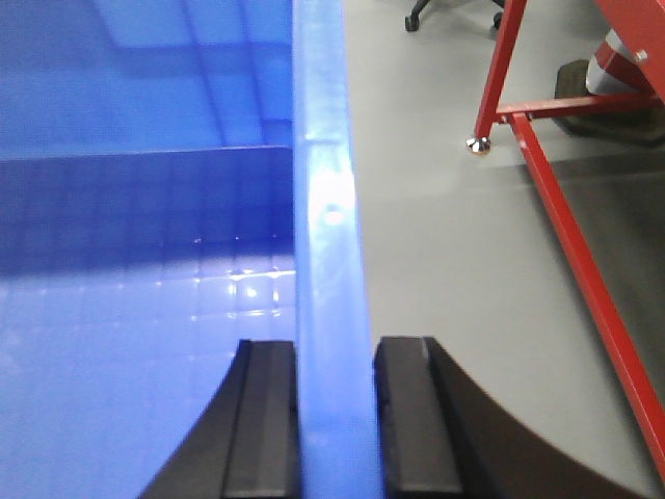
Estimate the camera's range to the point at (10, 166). It's about 0.303 meters away.
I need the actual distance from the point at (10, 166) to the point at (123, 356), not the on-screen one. Just about 0.137 meters.
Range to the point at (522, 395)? The depth is 1.213 meters.
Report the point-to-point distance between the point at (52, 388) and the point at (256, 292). They're about 0.113 meters apart.
